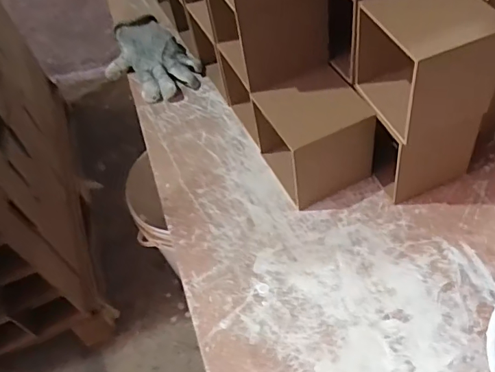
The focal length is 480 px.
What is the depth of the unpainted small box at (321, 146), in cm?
58.7
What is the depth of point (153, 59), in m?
0.74
